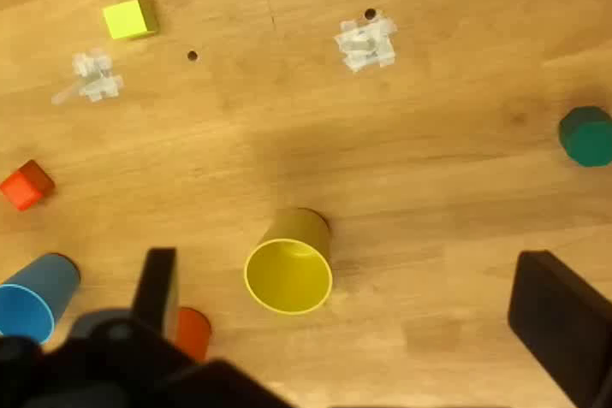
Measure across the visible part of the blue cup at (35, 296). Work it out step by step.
True span ≈ 6.7 cm
Endpoints: (6, 280), (63, 312)
Span in the image = √((63 - 6)² + (312 - 280)²) = 65 px
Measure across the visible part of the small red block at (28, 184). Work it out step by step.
True span ≈ 4.5 cm
Endpoints: (10, 200), (44, 172)
Span in the image = √((44 - 10)² + (200 - 172)²) = 44 px
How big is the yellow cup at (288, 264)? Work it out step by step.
True span ≈ 9.7 cm
Endpoints: (288, 209), (288, 313)
Span in the image = 313 - 209 = 104 px
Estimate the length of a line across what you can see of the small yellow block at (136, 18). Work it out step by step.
True span ≈ 4.2 cm
Endpoints: (107, 25), (154, 14)
Span in the image = √((154 - 107)² + (25 - 14)²) = 48 px
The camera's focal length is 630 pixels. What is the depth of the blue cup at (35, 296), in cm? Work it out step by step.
Depth = focal length × true span / span in the image = 630 × 6.7 / 65 = 64.9 cm
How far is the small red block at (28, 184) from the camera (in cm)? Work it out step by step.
Depth = focal length × true span / span in the image = 630 × 4.5 / 44 = 64.4 cm
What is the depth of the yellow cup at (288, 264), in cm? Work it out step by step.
Depth = focal length × true span / span in the image = 630 × 9.7 / 104 = 58.8 cm
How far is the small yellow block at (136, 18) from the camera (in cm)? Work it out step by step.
Depth = focal length × true span / span in the image = 630 × 4.2 / 48 = 55.1 cm
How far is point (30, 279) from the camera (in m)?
0.644
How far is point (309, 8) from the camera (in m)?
0.525
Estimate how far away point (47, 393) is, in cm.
10.8
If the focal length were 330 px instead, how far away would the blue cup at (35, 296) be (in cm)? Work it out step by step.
Depth = focal length × true span / span in the image = 330 × 6.7 / 65 = 34.0 cm
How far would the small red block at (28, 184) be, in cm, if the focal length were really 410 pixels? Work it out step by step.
Depth = focal length × true span / span in the image = 410 × 4.5 / 44 = 41.9 cm
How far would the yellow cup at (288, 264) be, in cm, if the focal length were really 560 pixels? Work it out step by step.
Depth = focal length × true span / span in the image = 560 × 9.7 / 104 = 52.2 cm
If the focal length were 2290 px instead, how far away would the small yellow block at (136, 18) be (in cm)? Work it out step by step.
Depth = focal length × true span / span in the image = 2290 × 4.2 / 48 = 200.4 cm
